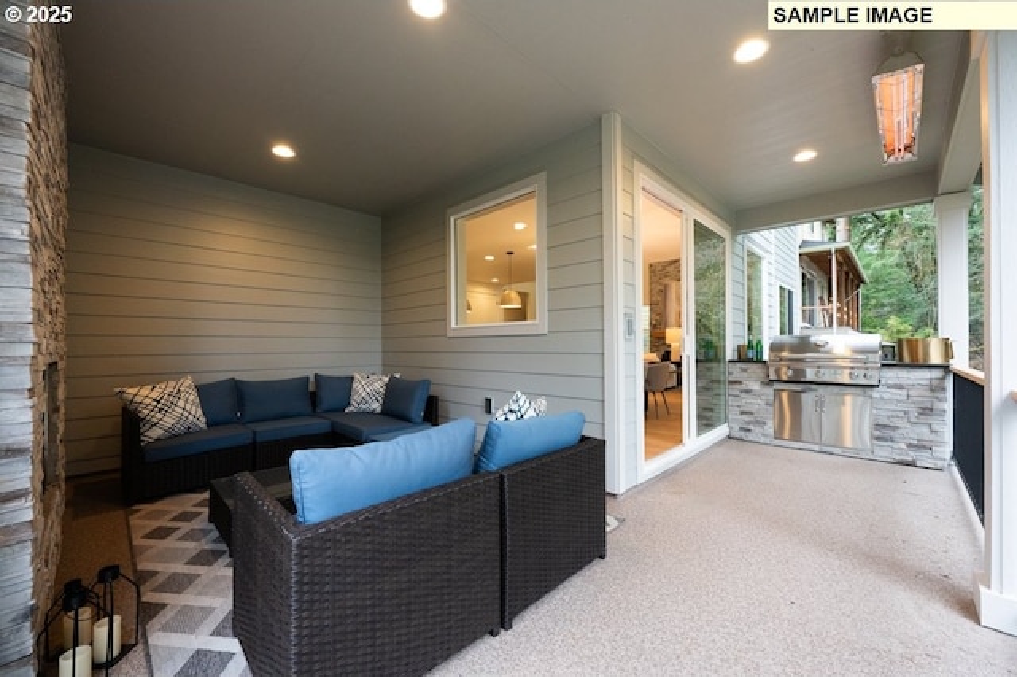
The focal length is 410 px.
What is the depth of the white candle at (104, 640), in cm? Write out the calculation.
Opposite edges: (105, 616), (105, 663)
Actual span ≈ 16.3 cm
Span in the image = 663 - 616 = 47 px
Depth = focal length × actual span / span in the image = 410 × 16.3 / 47 = 142.2 cm
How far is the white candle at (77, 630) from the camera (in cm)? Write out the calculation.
Opposite edges: (77, 608), (77, 646)
Actual span ≈ 13.2 cm
Span in the image = 646 - 608 = 38 px
Depth = focal length × actual span / span in the image = 410 × 13.2 / 38 = 142.4 cm
